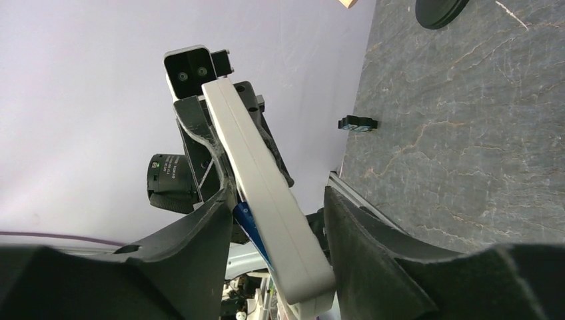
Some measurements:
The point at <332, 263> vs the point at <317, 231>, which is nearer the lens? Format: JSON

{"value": "point at <332, 263>"}

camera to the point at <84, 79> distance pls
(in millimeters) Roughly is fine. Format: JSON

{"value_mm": 643}

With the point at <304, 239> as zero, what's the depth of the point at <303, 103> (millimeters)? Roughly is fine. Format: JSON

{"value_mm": 619}

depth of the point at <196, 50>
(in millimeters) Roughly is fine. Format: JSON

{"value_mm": 256}

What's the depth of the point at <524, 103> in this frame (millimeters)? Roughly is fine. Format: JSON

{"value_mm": 301}

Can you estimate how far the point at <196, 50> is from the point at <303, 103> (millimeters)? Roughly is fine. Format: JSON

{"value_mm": 495}

